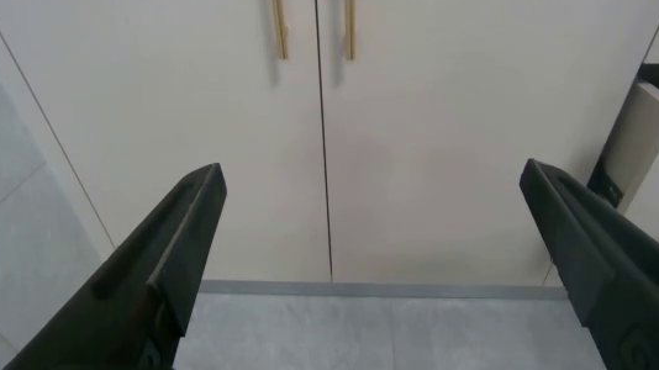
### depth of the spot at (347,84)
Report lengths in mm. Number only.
529

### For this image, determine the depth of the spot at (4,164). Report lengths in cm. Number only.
57.4

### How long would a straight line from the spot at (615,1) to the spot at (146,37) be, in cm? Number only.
55.5

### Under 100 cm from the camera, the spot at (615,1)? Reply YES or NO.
YES

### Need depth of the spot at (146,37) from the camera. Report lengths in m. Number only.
0.510

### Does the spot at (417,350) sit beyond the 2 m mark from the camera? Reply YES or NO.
NO

